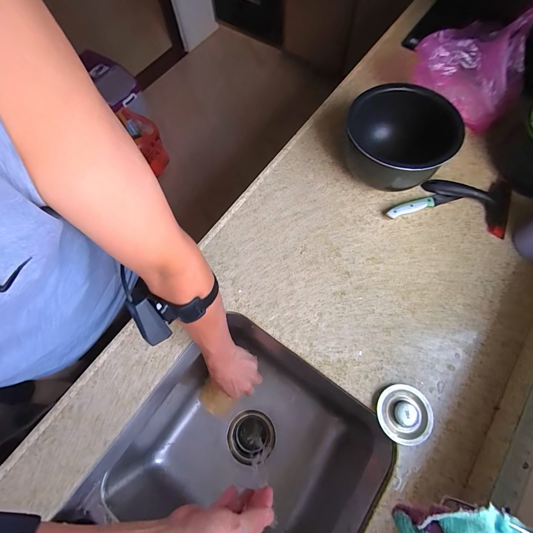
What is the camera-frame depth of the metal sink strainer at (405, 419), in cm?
43.9
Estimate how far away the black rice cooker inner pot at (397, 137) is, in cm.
55.6
